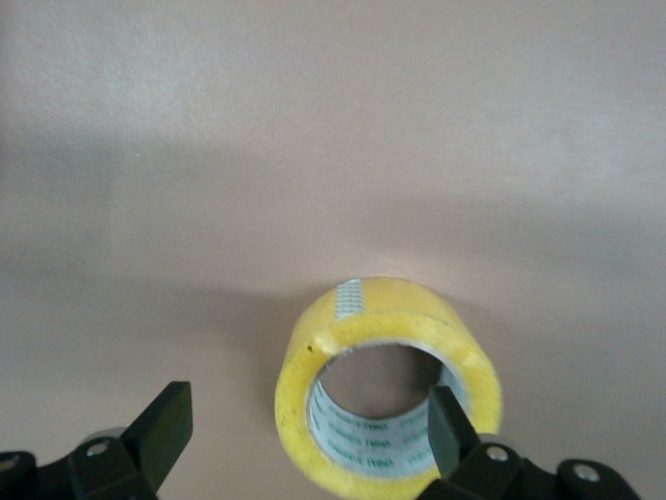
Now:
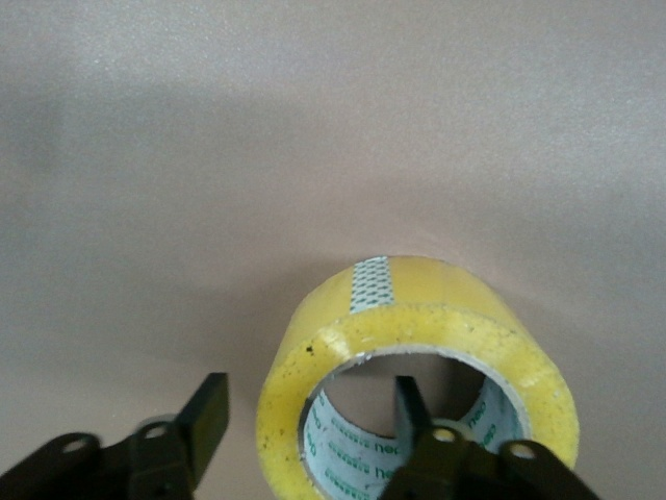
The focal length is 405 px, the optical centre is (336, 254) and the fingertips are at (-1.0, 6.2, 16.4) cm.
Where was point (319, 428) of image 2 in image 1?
[321, 411]
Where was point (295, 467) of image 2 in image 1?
[305, 437]
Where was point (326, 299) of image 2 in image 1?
[318, 312]
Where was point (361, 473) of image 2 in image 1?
[355, 444]
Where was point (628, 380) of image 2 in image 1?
[545, 355]
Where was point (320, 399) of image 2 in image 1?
[319, 391]
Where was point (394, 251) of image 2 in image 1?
[365, 274]
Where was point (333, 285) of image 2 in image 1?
[322, 302]
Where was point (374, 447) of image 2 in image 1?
[363, 426]
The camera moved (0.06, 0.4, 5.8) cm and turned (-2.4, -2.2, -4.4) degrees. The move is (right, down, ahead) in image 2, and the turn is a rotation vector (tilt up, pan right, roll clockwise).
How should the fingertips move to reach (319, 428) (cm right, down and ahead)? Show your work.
Match in image 1: (321, 411)
Lens distortion: small
With the camera's turn undone = (321, 411) rotated by (2.4, 2.2, 4.4) degrees = (325, 391)
Disparity in y = 391 - 428 = -37 px
Pixels from centre = 391 - 254 = 137 px
Depth = (focal length × move down - pixels from centre × move ahead) / disparity = (405 × 0.4 - 137 × 5.8) / (-37) = (162 - 794.6) / (-37) = -632.6 / (-37) = 17.1 cm
Right of the camera = (x - centre x) × depth / focal length = (319 - 336) × 17.1 / 405 = -0.7 cm
Down from the camera = (y - centre y) × depth / focal length = (428 - 254) × 17.1 / 405 = 7.3 cm
Offset = (right, down, depth) - fingertips = (-0.7, 7.3, 17.1) - (-1.0, 6.2, 16.4) = (0.3, 1.1, 0.7) cm
Between the fingers? maybe
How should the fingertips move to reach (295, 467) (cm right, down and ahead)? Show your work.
Match in image 1: (305, 437)
Lens distortion: small
With the camera's turn undone = (305, 437) rotated by (2.4, 2.2, 4.4) degrees = (308, 414)
Disparity in y = 414 - 467 = -53 px
Pixels from centre = 414 - 254 = 160 px
Depth = (focal length × move down - pixels from centre × move ahead) / disparity = (405 × 0.4 - 160 × 5.8) / (-53) = (162 - 928) / (-53) = -766 / (-53) = 14.5 cm
Right of the camera = (x - centre x) × depth / focal length = (295 - 336) × 14.5 / 405 = -1.5 cm
Down from the camera = (y - centre y) × depth / focal length = (467 - 254) × 14.5 / 405 = 7.6 cm
Offset = (right, down, depth) - fingertips = (-1.5, 7.6, 14.5) - (-1.0, 6.2, 16.4) = (-0.5, 1.4, -1.9) cm
Between the fingers? maybe
